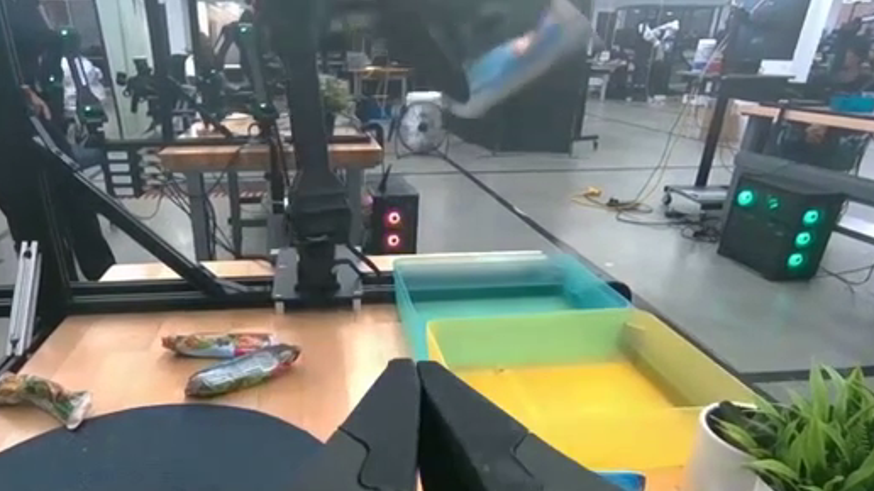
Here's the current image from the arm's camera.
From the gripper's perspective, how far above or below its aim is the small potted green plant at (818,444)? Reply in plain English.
Viewed through the wrist-mounted camera, the small potted green plant at (818,444) is displaced vertically from the gripper's boresight by 0.138m down.
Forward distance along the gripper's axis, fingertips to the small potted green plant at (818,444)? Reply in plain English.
Measured along the approach axis, the fingertips are short of the small potted green plant at (818,444) by 0.174m.
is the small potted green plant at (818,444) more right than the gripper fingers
Yep
